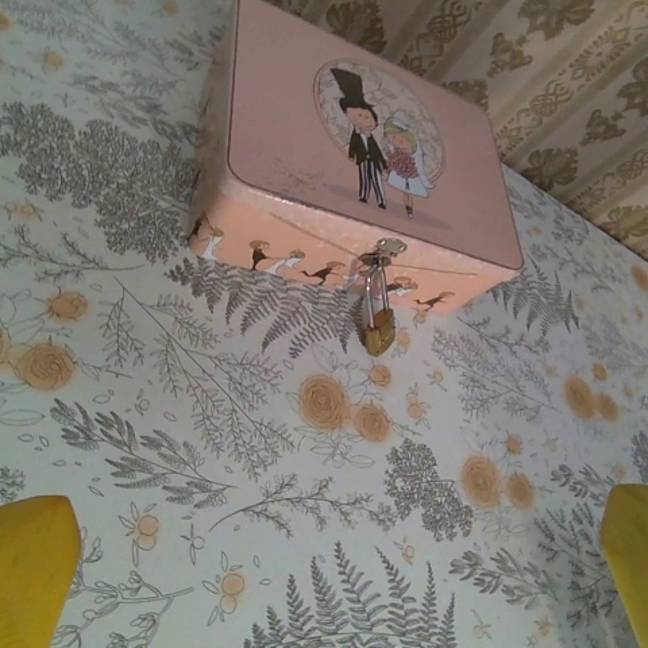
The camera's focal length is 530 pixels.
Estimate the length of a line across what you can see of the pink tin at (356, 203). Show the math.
Physical size: about 18.9 cm
Edges: (336, 288), (391, 66)
Apparent size = sqrt((391 - 336)^2 + (288 - 66)^2) = 229 px
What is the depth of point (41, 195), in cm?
32.9
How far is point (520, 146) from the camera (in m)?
0.62
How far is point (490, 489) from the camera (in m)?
0.41
